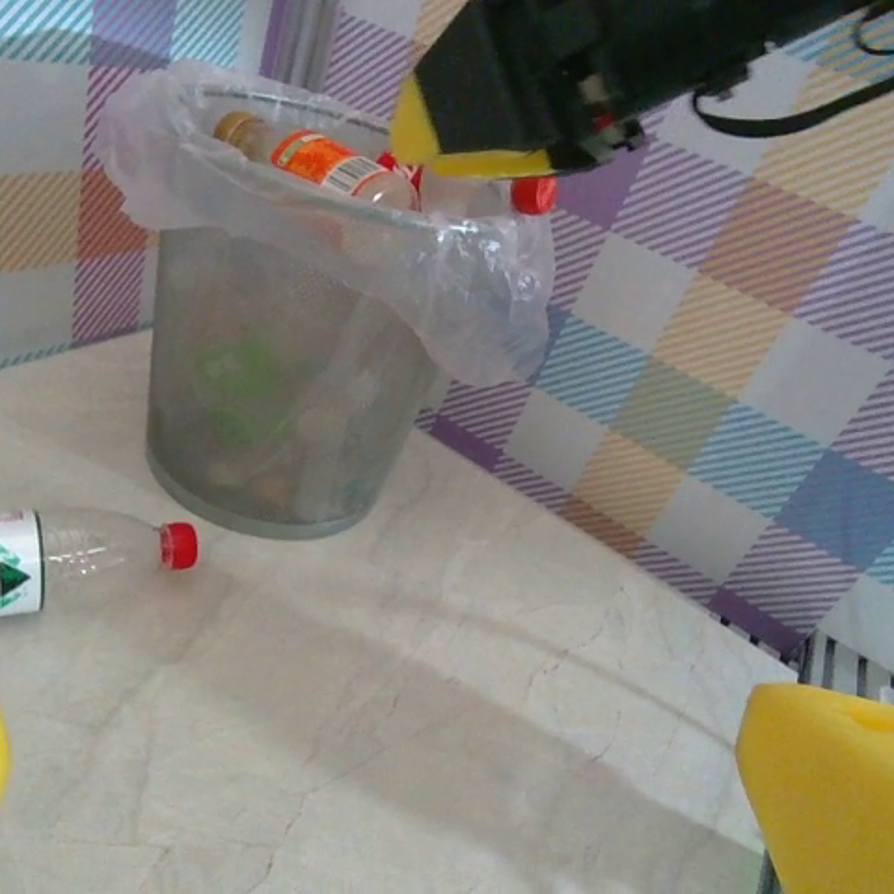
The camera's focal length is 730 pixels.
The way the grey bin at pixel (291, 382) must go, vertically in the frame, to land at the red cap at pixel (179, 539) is down.
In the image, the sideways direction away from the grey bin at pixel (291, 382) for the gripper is right.
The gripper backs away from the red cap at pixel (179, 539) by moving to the right.
